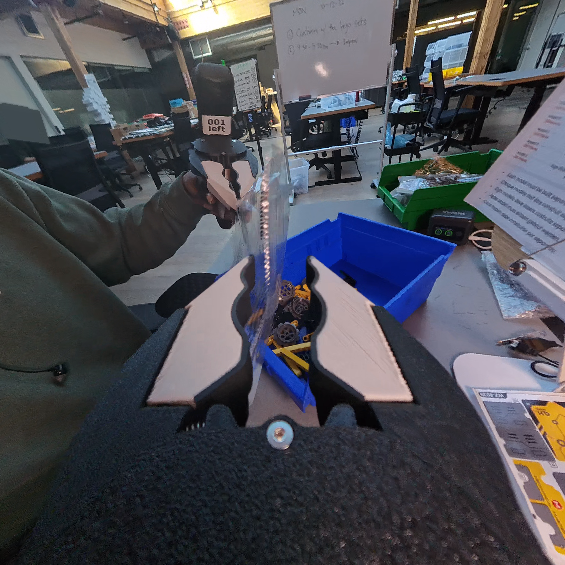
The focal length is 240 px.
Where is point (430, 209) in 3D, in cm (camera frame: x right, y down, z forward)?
(33.0, -16.3, 52.9)

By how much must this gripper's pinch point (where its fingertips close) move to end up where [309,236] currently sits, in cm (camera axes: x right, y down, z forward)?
(5.0, -7.1, 28.7)

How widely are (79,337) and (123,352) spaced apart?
2.49 inches

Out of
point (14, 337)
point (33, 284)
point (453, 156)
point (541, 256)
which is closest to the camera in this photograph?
point (541, 256)

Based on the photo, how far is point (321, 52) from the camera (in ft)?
6.170

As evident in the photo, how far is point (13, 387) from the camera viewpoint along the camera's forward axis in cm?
24.1

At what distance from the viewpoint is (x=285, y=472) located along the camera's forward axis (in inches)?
1.83

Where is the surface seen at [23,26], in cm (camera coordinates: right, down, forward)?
(-480.4, -475.5, 440.0)

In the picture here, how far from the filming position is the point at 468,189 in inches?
19.47

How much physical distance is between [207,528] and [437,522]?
39mm

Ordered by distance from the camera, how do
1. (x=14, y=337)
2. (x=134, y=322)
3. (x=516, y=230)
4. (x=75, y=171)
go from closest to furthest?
1. (x=516, y=230)
2. (x=14, y=337)
3. (x=134, y=322)
4. (x=75, y=171)

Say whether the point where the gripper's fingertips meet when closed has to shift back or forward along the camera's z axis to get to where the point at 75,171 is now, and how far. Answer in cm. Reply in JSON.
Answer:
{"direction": "forward", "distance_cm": 162.7}

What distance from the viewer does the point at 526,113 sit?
2349 millimetres

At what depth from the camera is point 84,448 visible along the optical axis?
0.173 feet

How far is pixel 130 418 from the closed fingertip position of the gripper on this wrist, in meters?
0.112

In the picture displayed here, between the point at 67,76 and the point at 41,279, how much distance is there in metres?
7.445

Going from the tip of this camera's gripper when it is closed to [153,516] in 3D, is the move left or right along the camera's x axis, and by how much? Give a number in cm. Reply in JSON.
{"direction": "left", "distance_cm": 2.2}

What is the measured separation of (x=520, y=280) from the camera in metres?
0.184

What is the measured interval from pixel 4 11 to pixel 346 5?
6.310 metres

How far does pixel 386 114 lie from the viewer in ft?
6.857

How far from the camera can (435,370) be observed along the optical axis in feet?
0.230

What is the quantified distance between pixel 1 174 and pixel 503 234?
607 millimetres

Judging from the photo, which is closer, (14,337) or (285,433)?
(285,433)

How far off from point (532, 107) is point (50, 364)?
12.565ft

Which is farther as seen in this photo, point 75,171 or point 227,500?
point 75,171

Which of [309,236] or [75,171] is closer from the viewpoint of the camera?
[309,236]

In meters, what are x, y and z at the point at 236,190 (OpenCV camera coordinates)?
(-0.057, -0.113, 0.292)
